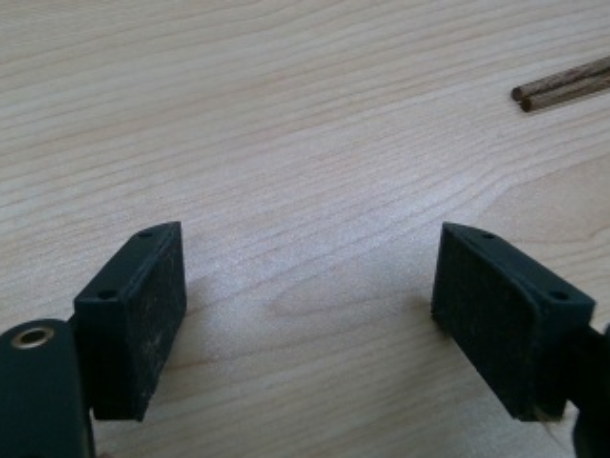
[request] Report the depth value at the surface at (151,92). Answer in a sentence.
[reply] The surface at (151,92) has a depth from the camera of 0.150 m.
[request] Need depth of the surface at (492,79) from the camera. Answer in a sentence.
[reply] The camera's distance to the surface at (492,79) comes out to 0.162 m.
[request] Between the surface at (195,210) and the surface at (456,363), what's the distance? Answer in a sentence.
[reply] A string stretched from the surface at (195,210) to the surface at (456,363) would measure 0.089 m.
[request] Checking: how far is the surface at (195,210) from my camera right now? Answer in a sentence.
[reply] In camera coordinates, the surface at (195,210) has a depth of 0.130 m.
